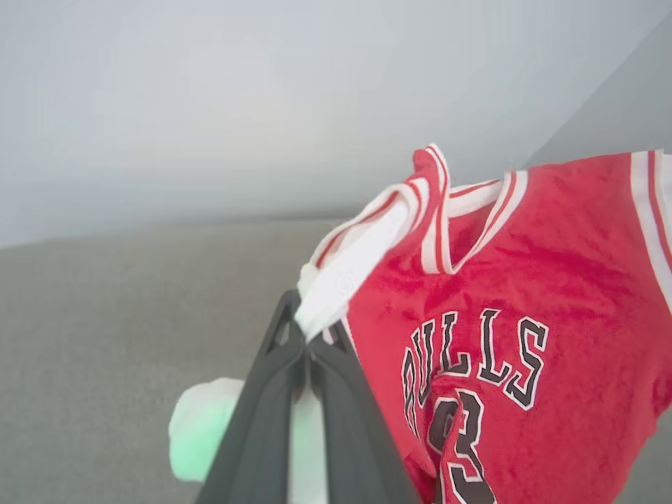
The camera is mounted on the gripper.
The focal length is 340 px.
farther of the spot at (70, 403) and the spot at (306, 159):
the spot at (306, 159)
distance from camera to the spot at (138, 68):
0.355 m
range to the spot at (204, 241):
0.384 m
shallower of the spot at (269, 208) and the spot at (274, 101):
the spot at (274, 101)
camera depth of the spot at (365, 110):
0.451 m
